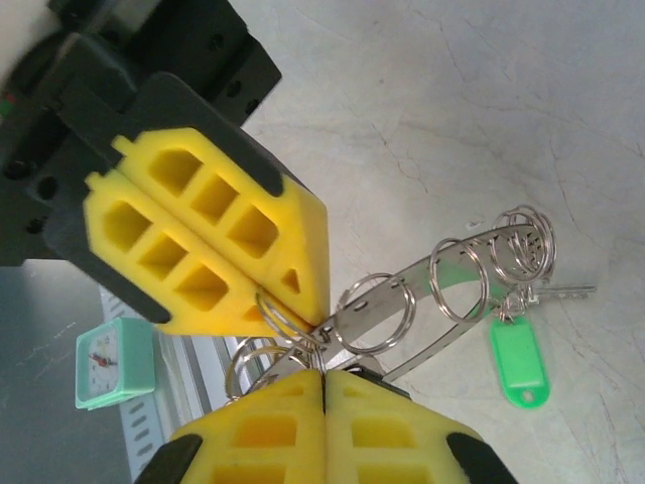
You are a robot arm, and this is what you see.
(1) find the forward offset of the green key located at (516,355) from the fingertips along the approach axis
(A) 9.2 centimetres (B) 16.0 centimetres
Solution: A
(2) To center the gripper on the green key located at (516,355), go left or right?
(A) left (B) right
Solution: B
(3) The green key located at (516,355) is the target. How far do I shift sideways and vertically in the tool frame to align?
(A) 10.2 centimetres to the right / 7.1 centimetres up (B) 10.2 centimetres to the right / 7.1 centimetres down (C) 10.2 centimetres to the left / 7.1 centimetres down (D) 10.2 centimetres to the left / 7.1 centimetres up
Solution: B
